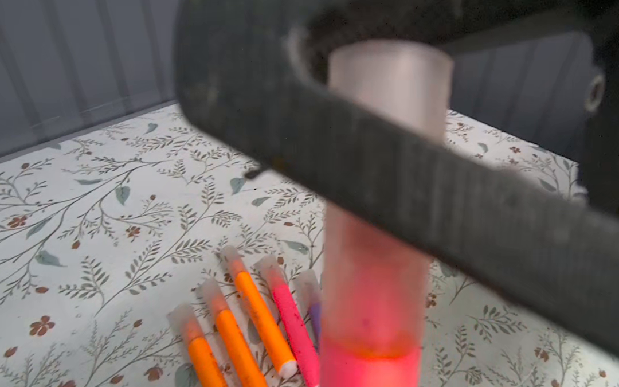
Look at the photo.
[request] How much distance lies between point (87, 374) and point (143, 33), point to point? I need it in inches.
[reply] 17.5 inches
[request] does point (143, 33) sit closer to the lens than point (177, 319) does
[reply] no
[request] In terms of distance from the camera, does point (87, 374) exceed point (148, 25)?
[reply] no
[request] Of point (271, 318) and point (498, 159), which one is farther from the camera?
[reply] point (498, 159)
[request] Judging from the image, how far is point (148, 25) from point (594, 130)? I need it in inches.
[reply] 24.4 inches
